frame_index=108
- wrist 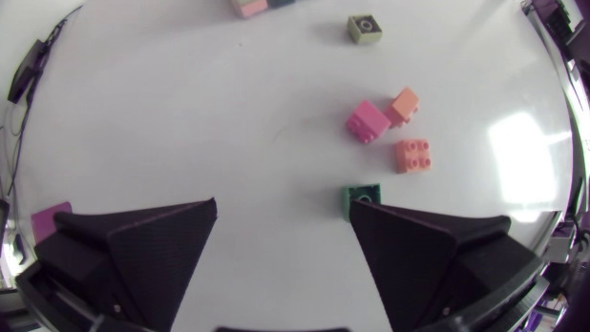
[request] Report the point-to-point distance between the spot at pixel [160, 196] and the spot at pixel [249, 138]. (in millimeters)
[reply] 115 millimetres
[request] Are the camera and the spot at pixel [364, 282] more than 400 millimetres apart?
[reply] no
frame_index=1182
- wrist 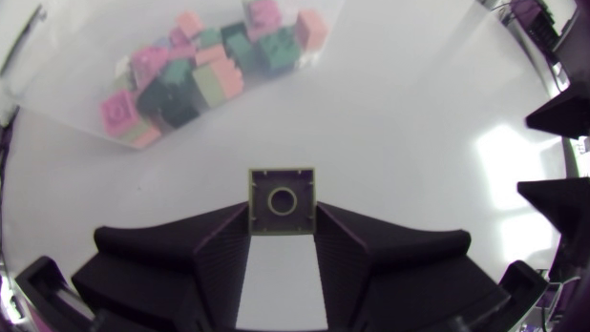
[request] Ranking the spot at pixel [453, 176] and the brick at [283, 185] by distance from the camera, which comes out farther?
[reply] the spot at pixel [453, 176]
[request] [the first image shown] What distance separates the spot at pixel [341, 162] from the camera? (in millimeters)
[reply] 203 millimetres
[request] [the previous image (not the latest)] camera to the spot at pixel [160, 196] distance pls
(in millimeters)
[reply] 197 millimetres
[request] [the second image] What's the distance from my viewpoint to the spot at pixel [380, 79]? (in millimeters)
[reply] 229 millimetres
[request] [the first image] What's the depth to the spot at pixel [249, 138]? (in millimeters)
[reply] 204 millimetres
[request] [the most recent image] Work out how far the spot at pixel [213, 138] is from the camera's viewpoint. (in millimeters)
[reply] 201 millimetres
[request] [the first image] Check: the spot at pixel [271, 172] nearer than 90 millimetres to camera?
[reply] no
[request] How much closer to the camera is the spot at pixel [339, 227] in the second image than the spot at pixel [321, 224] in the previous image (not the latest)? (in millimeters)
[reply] 129 millimetres
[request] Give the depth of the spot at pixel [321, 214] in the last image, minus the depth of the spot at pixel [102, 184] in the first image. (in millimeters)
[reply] -106 millimetres
